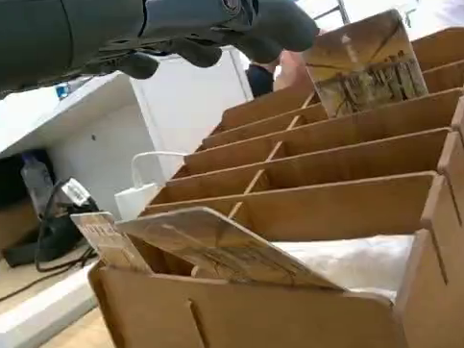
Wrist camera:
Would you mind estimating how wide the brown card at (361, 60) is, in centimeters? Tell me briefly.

The brown card at (361, 60) measures 4.9 centimetres across.

